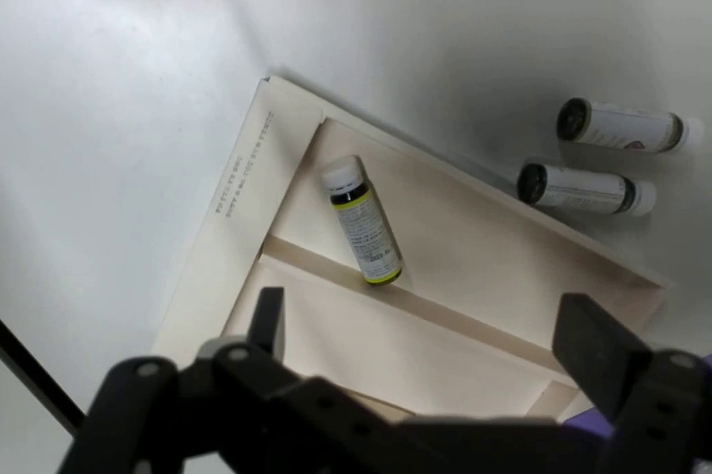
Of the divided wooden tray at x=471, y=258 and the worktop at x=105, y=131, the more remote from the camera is the divided wooden tray.
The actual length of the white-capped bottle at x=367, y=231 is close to 8.1 cm.
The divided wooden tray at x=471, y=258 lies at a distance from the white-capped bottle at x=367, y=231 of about 8.2 cm.
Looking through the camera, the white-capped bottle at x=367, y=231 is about 29.2 cm away.
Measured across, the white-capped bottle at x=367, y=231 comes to 2.6 cm.
